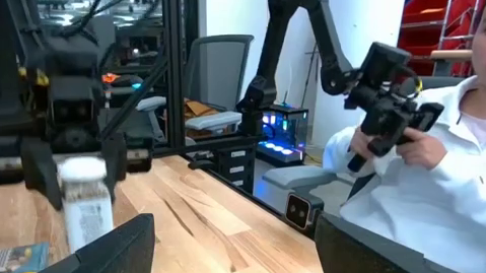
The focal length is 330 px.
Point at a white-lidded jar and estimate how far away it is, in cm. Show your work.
Position in the image: (83, 169)
Edge pixels: (63, 206), (111, 200)
Size in the image = √((111 − 63)² + (206 − 200)²) = 48 px
Actual size ≈ 4.5 cm
Distance from the camera = focal length × actual size / size in the image = 330 × 4.5 / 48 = 30.9 cm
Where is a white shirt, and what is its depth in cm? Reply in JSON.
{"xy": [443, 209], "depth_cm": 50.2}
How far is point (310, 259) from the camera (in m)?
0.41
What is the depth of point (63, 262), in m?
0.07
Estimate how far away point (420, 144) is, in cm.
48.5
